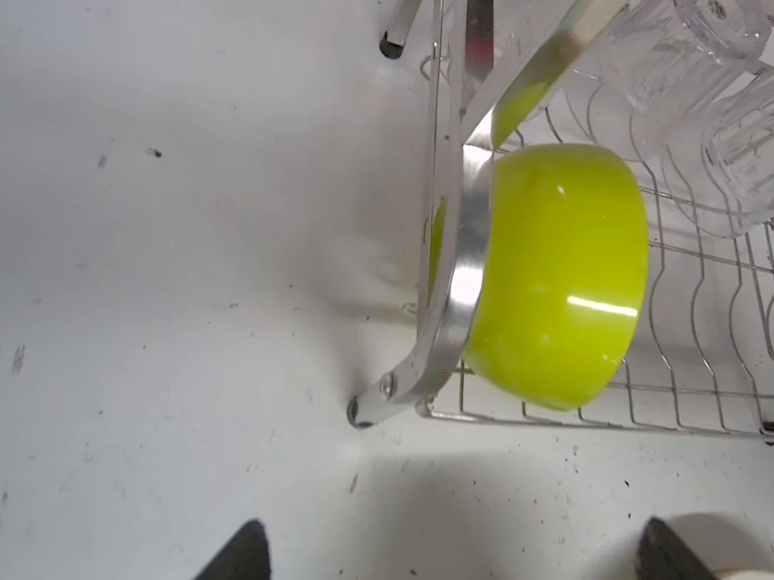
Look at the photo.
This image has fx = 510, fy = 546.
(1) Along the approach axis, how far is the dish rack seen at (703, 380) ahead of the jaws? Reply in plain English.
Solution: In the pointing direction, the distance still to close between the jaws and the dish rack seen at (703, 380) is 23.2 centimetres.
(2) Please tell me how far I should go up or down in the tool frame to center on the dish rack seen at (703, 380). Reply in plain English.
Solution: The TCP, moving up or down in the end effector's frame to center on the dish rack seen at (703, 380), needs to go 16.0 centimetres down.
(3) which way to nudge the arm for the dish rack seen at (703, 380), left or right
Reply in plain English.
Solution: To grasp the dish rack seen at (703, 380), the jaws have to slide right.
